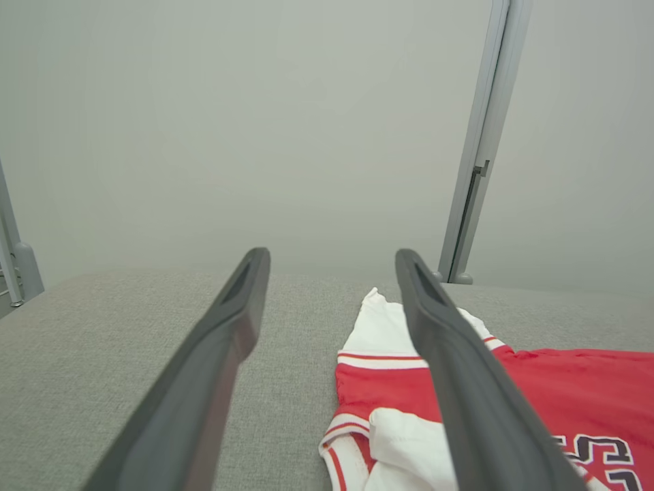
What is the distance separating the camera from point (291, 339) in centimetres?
34.5

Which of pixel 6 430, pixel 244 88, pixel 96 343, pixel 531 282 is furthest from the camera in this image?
pixel 531 282

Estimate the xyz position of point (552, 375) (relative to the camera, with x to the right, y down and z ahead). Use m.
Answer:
(0.211, 0.122, 0.301)

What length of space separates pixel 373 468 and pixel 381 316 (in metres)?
0.187

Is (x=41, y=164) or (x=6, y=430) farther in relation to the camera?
(x=41, y=164)

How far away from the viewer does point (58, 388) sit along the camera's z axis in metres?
0.280

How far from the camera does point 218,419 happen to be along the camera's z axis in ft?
0.218

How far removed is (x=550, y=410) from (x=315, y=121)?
0.602m

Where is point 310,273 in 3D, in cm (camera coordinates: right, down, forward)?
(-3.9, 6.5, 81.2)

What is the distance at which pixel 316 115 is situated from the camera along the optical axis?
0.670m

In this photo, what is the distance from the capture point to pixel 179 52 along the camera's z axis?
64.0 centimetres

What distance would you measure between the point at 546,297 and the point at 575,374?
182mm

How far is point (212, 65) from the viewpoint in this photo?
646 millimetres

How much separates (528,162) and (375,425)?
67.4 cm

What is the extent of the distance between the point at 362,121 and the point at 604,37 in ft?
1.586

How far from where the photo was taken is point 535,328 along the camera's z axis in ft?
1.235

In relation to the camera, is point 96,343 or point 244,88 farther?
point 244,88

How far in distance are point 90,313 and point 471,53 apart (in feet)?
2.399

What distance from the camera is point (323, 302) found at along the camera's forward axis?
1.365 ft

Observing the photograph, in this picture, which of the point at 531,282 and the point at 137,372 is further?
the point at 531,282

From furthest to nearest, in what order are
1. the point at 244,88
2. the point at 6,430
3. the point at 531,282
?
the point at 531,282 → the point at 244,88 → the point at 6,430

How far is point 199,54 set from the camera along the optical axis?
0.638 meters

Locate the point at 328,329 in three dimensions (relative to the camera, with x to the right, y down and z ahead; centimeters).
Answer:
(0.2, 9.0, 36.3)
